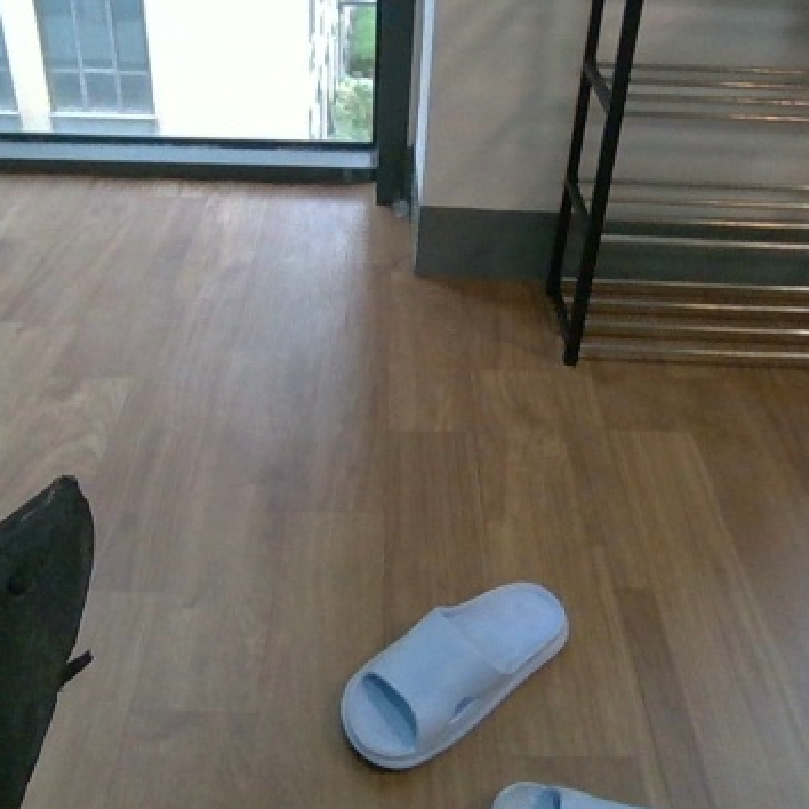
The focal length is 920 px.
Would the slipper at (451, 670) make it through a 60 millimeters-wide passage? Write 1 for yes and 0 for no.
0
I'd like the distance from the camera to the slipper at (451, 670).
64.7 centimeters
